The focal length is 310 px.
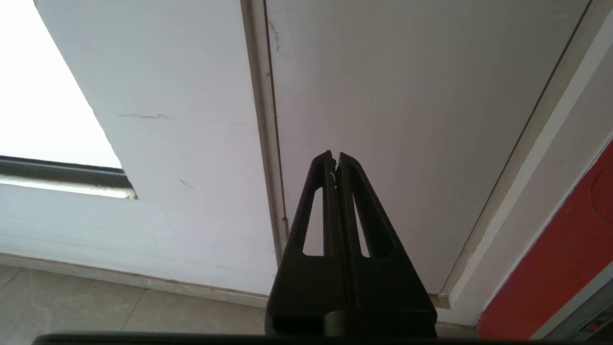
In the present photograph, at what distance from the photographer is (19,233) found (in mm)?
1198

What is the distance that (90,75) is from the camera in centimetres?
65.8

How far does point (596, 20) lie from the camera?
1.548ft

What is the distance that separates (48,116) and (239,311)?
892 mm

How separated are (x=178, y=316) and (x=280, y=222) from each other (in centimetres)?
64.4

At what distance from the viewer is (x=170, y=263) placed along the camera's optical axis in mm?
1136

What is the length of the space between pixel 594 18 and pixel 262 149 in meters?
0.608

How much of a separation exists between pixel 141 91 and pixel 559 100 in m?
0.806

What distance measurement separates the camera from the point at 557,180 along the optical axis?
0.627m

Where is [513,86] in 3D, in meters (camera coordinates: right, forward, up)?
(0.365, 0.555, 0.162)

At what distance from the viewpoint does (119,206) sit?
953mm

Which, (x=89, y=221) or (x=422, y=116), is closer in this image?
(x=422, y=116)

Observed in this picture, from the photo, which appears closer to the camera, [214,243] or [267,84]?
[267,84]

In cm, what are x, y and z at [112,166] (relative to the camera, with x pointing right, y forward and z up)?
(-59.9, 95.2, 3.2)

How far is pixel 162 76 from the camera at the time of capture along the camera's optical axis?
0.630 metres

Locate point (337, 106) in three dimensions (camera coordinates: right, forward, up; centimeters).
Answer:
(5.9, 63.9, 14.4)

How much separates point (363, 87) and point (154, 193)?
0.642 meters

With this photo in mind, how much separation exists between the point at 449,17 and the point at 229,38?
1.218ft

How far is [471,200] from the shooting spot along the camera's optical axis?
74.0 cm

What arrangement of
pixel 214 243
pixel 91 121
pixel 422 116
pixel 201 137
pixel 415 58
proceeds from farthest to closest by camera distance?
pixel 214 243 > pixel 91 121 > pixel 201 137 > pixel 422 116 > pixel 415 58

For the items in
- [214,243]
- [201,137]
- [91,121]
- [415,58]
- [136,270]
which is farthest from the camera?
[136,270]

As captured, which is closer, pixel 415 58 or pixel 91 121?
pixel 415 58

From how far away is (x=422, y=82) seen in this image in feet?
1.896
